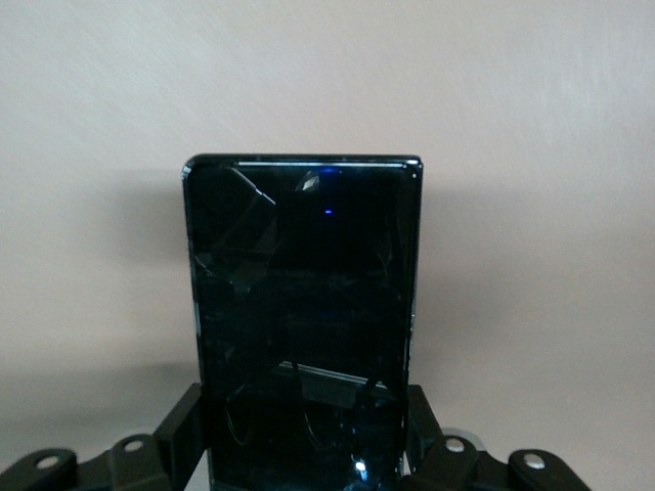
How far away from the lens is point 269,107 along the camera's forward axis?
0.160 meters

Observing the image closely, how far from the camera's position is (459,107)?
6.78 inches

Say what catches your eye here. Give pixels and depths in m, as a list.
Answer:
- slab (301, 307): 0.127 m

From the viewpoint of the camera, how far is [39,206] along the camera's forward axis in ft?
0.509

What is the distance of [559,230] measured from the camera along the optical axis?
197 mm

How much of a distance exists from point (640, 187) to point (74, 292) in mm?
271

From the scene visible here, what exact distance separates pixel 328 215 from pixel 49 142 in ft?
0.377

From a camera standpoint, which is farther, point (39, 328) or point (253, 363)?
point (39, 328)

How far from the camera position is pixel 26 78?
0.471 ft

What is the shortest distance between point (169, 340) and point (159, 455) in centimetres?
7.8

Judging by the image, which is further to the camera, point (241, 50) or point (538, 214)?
point (538, 214)

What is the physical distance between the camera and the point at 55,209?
0.157 metres

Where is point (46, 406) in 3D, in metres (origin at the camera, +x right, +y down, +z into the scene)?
(-0.128, 0.071, 0.178)

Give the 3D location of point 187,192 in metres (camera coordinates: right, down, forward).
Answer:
(-0.043, -0.017, 0.119)

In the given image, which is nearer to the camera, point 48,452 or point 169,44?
point 48,452

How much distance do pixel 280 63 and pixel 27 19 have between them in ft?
0.291

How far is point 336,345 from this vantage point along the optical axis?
0.130 metres

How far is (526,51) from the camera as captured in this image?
0.560ft
